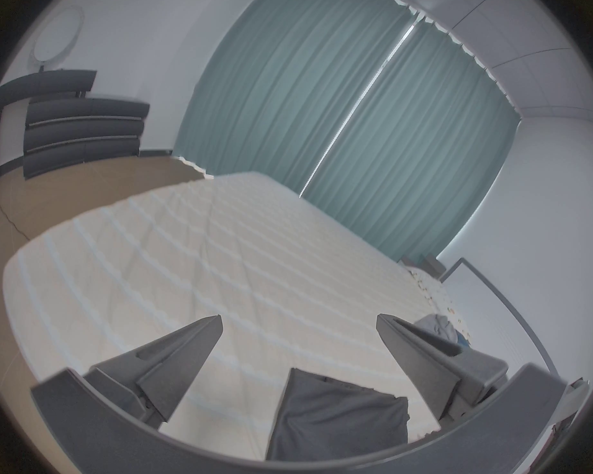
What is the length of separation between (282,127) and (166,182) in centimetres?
115.3

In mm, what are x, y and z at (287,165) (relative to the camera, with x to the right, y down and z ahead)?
(-89, -688, 1523)

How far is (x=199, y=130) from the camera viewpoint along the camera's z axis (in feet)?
4.914

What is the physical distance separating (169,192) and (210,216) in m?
0.161

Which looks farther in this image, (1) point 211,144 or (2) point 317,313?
(1) point 211,144

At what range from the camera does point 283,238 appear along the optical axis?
627mm

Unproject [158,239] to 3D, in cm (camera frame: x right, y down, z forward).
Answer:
(-30.6, 0.5, 30.5)

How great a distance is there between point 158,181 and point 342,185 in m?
1.644

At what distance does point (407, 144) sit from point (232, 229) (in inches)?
64.52

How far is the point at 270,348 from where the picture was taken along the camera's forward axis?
10.67 inches

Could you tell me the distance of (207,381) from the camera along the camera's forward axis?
173 mm

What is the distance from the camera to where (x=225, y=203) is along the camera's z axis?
1.959 ft

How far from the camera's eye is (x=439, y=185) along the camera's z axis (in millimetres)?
1287

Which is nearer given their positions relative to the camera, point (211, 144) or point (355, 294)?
point (355, 294)

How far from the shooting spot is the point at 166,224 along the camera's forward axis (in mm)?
348

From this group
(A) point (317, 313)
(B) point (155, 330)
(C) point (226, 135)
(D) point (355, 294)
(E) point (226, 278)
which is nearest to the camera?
(B) point (155, 330)

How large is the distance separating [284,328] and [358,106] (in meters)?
1.698

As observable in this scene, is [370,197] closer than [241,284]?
No

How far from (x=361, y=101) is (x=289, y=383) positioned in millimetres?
1818

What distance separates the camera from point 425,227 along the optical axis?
1505mm

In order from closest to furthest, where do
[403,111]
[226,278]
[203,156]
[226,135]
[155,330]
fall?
1. [155,330]
2. [226,278]
3. [403,111]
4. [226,135]
5. [203,156]

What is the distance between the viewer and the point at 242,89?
4.118 feet

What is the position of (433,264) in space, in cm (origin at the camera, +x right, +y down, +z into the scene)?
(151.3, 30.6, 150.3)
